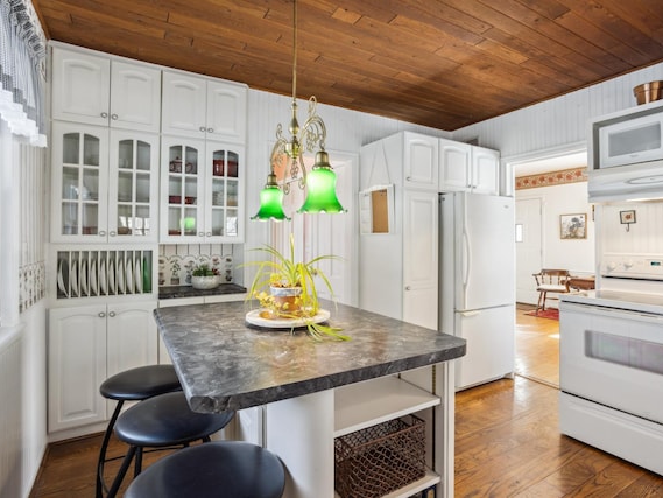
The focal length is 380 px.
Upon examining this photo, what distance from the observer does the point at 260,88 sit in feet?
10.5

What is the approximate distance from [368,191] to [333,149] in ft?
1.68

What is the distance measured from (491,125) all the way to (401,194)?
58.5 inches

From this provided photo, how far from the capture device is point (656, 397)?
203cm

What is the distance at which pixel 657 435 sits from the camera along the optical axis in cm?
202

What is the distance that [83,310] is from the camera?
2514mm

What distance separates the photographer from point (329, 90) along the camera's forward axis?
3.23 meters

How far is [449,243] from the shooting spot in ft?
11.0

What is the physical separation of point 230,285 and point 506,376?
106 inches

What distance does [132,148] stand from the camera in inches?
106

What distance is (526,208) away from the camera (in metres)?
7.48

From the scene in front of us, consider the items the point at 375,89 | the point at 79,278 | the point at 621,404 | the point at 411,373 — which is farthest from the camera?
the point at 375,89

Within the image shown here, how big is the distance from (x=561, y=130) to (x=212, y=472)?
3.62 m

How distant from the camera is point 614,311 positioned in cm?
222

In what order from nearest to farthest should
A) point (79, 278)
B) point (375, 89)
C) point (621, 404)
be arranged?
point (621, 404)
point (79, 278)
point (375, 89)

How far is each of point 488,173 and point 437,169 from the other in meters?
0.71

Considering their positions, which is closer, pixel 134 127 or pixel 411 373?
pixel 411 373

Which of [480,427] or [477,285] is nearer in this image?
[480,427]

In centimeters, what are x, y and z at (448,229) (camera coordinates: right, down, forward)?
(104, -18, 338)

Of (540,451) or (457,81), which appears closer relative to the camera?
(540,451)

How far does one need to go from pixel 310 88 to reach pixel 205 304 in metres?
2.00

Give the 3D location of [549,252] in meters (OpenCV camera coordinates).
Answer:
(4.14, 0.07, 7.12)

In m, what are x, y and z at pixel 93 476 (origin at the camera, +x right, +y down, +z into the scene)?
(-1.31, 1.26, 2.15)
